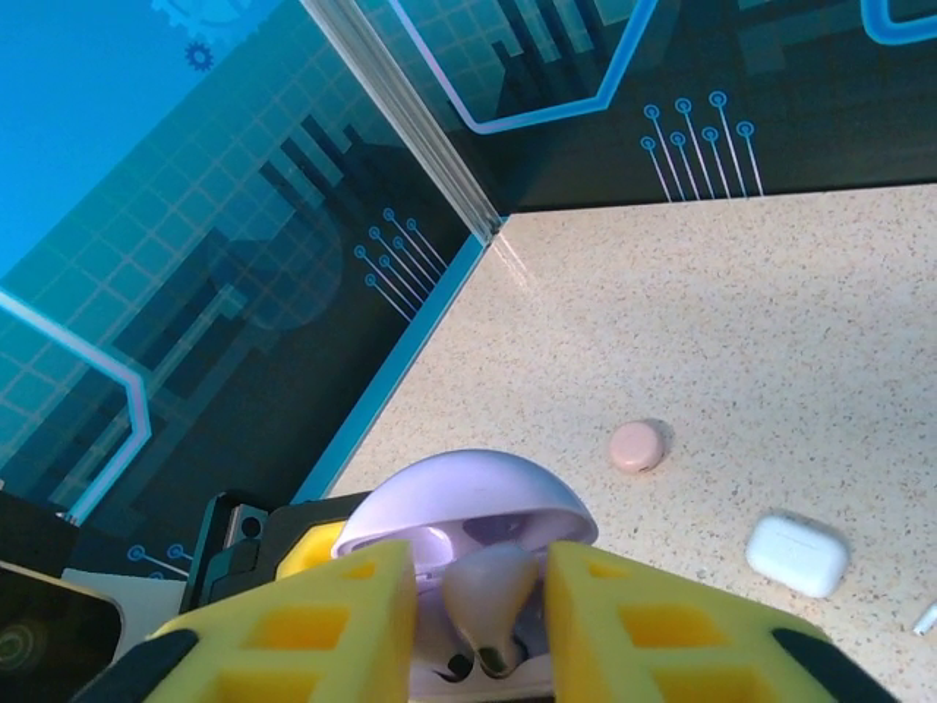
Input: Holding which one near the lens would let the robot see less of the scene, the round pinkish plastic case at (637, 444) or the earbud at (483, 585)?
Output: the round pinkish plastic case
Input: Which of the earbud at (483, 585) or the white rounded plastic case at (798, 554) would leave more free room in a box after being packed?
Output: the earbud
